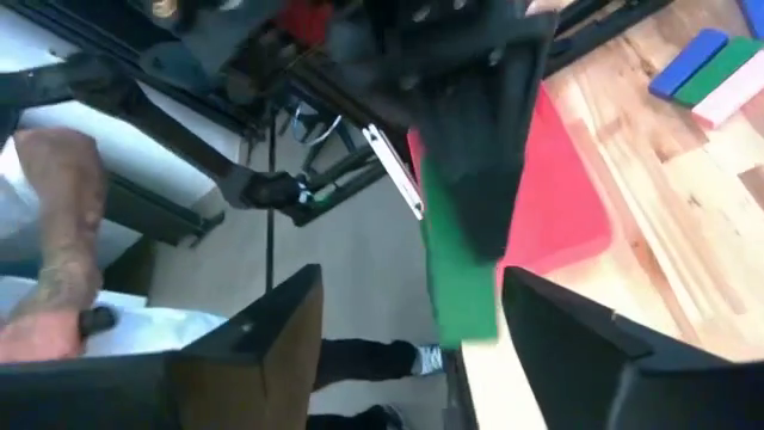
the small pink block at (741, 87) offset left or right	Right by 32.3 centimetres
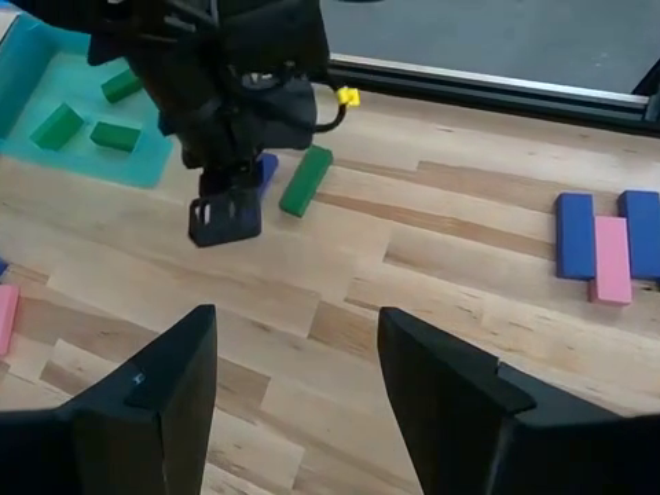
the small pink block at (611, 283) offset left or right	Right by 26.5 centimetres
